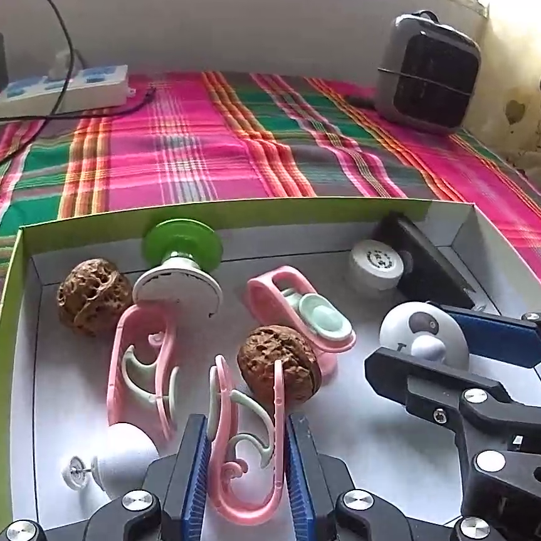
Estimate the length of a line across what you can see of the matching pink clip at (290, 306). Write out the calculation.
Real size ~ 4.5 cm
Opposite edges: (256, 277), (343, 352)
Size in the image = sqrt((343 - 256)**2 + (352 - 277)**2) = 115 px
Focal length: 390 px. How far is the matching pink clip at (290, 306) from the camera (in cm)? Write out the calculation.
Depth = focal length * real size / size in the image = 390 * 4.5 / 115 = 15.3 cm
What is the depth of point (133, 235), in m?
0.16
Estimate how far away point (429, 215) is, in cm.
19.2
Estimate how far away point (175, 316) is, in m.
0.14
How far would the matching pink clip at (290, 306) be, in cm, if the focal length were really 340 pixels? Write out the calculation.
Depth = focal length * real size / size in the image = 340 * 4.5 / 115 = 13.3 cm
